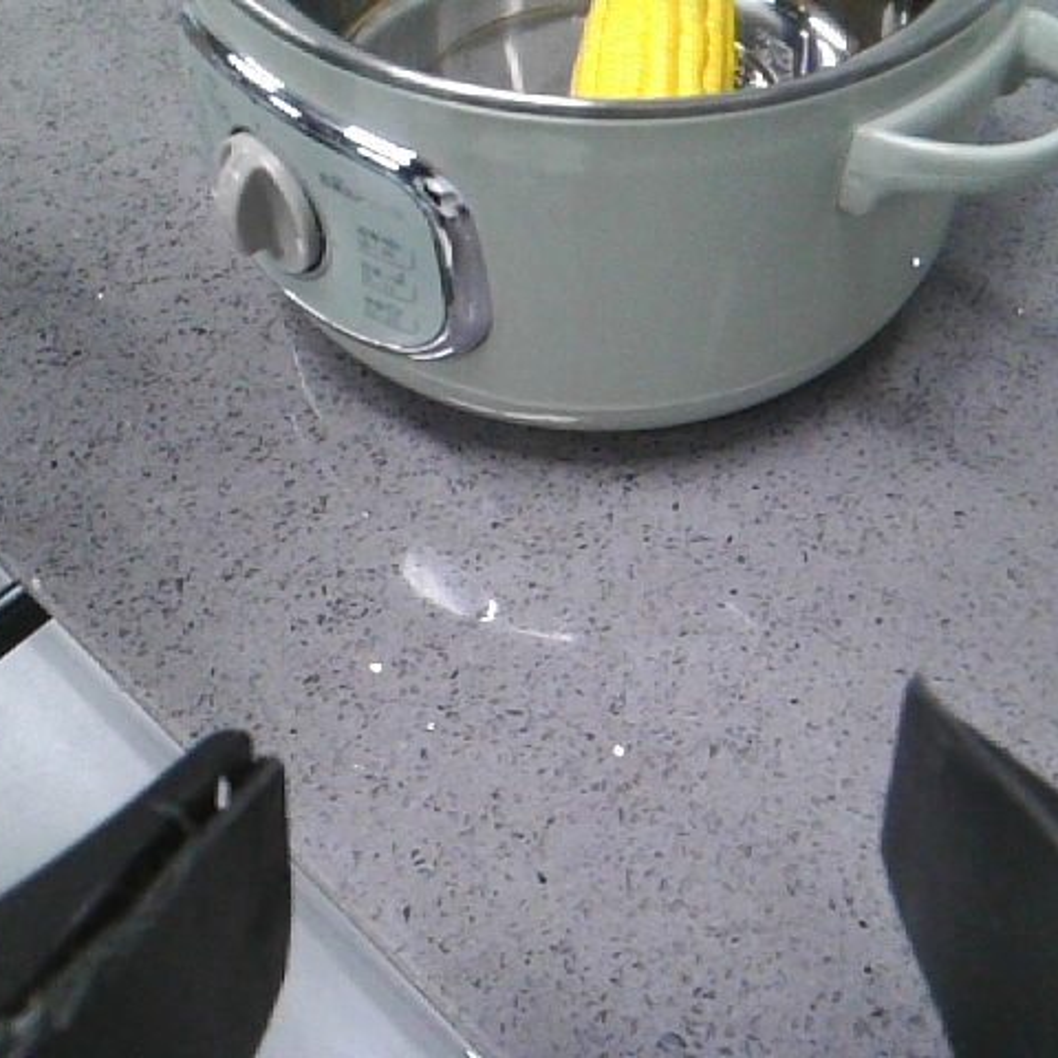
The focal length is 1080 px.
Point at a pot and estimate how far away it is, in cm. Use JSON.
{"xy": [631, 245], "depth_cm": 26.7}
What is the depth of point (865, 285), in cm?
31.0
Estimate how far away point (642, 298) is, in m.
0.282
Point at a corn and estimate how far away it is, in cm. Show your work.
Location: (666, 45)
Edges: (580, 49), (735, 49)
Span in pixels = 735 - 580 = 155 px
True span: about 4.7 cm
Depth = focal length * true span / span in pixels = 1080 * 4.7 / 155 = 32.7 cm
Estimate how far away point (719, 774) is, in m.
0.295
